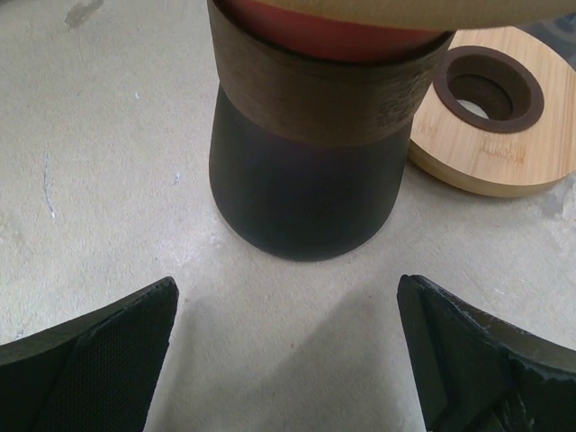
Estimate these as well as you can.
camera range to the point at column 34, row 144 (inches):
7.8
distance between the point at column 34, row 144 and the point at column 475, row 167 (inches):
8.4
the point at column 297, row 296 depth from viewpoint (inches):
6.6
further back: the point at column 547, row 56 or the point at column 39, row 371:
point at column 547, row 56
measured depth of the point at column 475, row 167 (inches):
6.8
